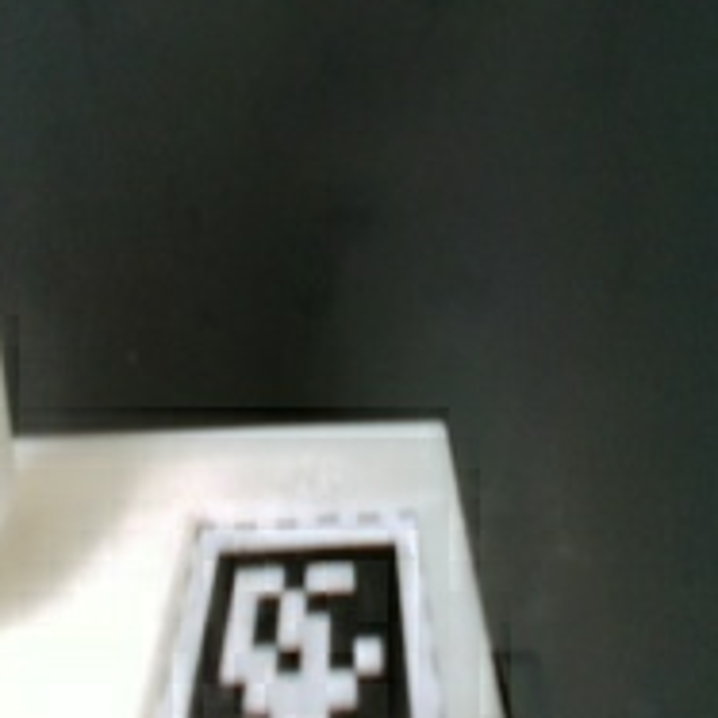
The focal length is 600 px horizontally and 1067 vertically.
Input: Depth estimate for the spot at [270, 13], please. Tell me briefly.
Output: Roughly 4.7 inches from the viewpoint.
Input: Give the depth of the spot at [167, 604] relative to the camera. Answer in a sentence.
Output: It's about 3.0 inches away.
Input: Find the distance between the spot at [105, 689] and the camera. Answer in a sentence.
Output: The spot at [105, 689] sits about 2.7 inches away.
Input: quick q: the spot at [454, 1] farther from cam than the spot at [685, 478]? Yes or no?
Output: no
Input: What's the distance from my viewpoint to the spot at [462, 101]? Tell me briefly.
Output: About 4.9 inches from the camera.
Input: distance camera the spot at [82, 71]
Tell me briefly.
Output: Looks like 4.7 inches.
